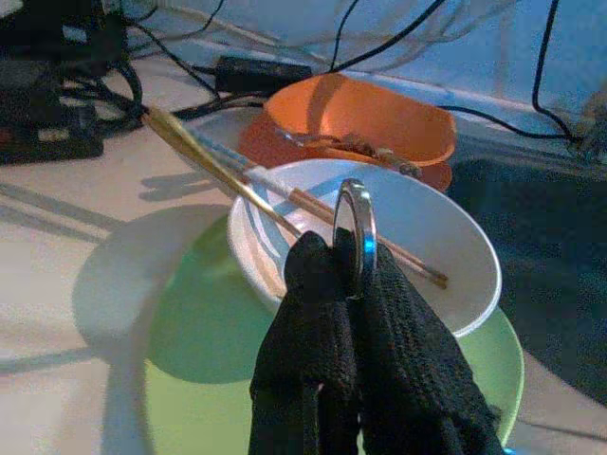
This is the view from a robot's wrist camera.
How far apart are pixel (231, 236) and pixel (364, 431) in real space, point to point? Roughly is fine. Don't use digits.
Sixteen centimetres
In this picture, how far from the camera is pixel (541, 189)? Roughly is fine. Don't use digits.
Fifty-three centimetres
What is the distance between pixel (282, 214) and pixel (294, 272), measured point to point? Roughly is fine. Don't use digits.
Nineteen centimetres
What is the direct line distance between pixel (450, 39) and pixel (541, 189)? Roughly is fine. Don't use digits.
Twenty-four centimetres
